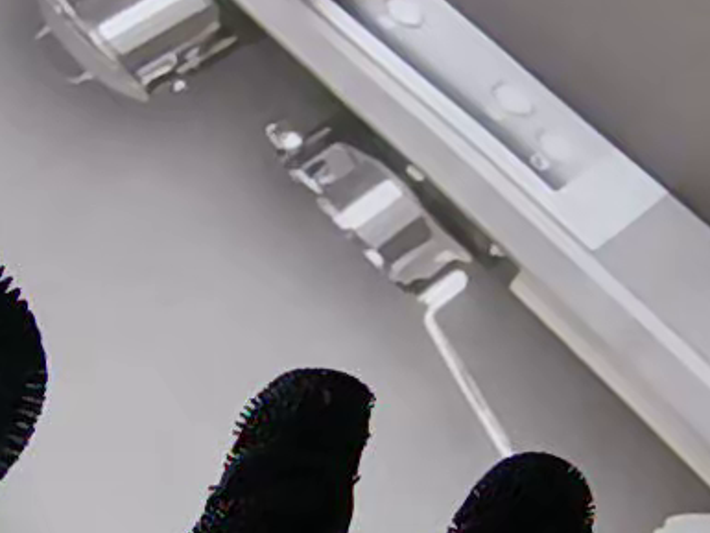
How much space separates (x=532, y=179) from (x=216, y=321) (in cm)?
19.5

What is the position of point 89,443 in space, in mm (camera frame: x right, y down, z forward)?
(-140, 94, 538)

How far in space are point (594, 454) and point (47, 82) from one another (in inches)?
16.28

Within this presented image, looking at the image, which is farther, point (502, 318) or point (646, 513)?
point (502, 318)

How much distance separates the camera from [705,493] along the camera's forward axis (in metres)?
0.488

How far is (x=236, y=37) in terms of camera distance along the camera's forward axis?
2.139 feet

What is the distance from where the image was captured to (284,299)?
0.562 metres

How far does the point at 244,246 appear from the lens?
58.2cm

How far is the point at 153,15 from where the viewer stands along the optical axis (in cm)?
66.9

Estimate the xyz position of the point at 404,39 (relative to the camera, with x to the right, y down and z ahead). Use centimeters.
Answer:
(3.2, -14.2, 63.1)

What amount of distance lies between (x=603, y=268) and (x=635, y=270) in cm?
1.7

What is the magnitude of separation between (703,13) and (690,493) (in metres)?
0.233

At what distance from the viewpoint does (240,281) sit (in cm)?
57.1

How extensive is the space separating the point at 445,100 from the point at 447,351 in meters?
0.160

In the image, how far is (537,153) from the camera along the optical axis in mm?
582

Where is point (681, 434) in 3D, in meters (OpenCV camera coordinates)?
(0.162, 0.083, 0.502)

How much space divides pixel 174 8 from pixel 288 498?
596mm

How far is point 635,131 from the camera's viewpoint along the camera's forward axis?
1.757 ft

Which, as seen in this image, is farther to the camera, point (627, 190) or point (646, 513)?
point (627, 190)

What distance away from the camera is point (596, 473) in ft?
1.635
